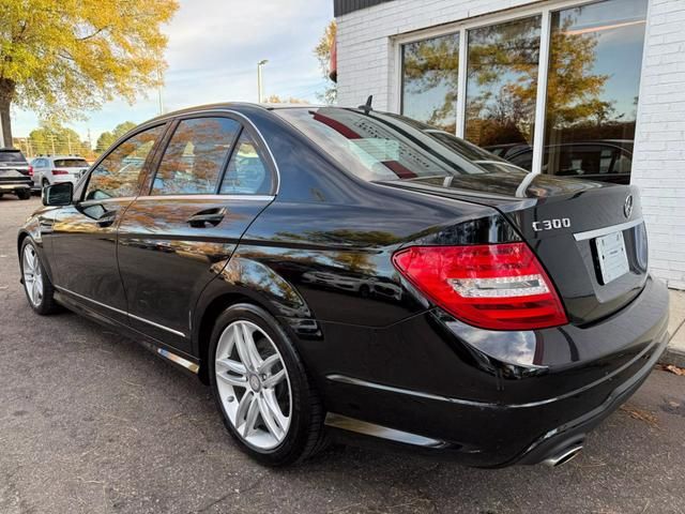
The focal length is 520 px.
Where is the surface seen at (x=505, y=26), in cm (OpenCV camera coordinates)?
(186, -263, 590)

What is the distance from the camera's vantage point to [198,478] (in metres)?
2.24

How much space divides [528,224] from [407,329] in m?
0.52

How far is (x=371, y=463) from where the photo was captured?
2342mm

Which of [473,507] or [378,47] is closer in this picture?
[473,507]

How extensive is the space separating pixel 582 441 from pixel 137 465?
1856 millimetres

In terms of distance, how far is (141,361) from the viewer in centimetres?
349

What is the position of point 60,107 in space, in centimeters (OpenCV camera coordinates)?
(-1162, -615, 2130)

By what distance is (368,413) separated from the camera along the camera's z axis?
188 centimetres

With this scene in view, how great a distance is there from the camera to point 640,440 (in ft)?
8.39

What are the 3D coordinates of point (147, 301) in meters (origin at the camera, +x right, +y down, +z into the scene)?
(-1.10, 0.25, 2.91)

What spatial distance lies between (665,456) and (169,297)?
2.54 meters

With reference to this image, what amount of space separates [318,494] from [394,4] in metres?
6.20

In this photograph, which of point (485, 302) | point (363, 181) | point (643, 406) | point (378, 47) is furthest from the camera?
point (378, 47)

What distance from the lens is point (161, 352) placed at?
9.51 ft

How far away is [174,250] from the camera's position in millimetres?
2625

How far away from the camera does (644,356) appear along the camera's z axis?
2006 millimetres

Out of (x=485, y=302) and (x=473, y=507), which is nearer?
(x=485, y=302)

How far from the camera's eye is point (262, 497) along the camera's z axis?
2.11 meters

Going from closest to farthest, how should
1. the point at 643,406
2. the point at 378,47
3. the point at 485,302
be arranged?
the point at 485,302, the point at 643,406, the point at 378,47

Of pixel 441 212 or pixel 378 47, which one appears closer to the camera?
pixel 441 212

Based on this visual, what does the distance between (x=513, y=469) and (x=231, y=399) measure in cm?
133

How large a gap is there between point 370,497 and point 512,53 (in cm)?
542
